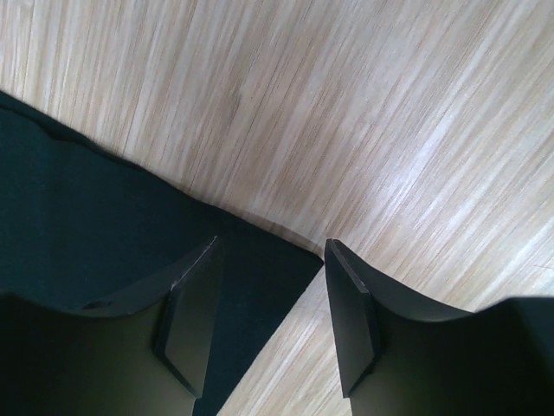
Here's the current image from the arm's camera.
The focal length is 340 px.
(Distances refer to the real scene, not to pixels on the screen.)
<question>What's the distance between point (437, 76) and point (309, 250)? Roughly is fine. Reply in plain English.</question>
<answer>Approximately 9 centimetres.</answer>
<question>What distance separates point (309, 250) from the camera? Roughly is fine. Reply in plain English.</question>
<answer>16 centimetres or so.</answer>
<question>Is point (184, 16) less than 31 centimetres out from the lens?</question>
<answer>yes</answer>
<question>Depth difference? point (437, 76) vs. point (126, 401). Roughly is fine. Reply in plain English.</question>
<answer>6 centimetres.</answer>
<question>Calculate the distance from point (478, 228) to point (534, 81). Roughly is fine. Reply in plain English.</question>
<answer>Somewhere around 6 centimetres.</answer>
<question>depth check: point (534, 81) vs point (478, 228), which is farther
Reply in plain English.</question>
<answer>It's point (478, 228).</answer>
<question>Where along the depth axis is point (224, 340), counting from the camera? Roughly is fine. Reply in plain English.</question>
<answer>Its depth is about 19 centimetres.</answer>
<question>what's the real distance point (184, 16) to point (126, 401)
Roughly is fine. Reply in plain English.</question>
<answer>Looks like 13 centimetres.</answer>
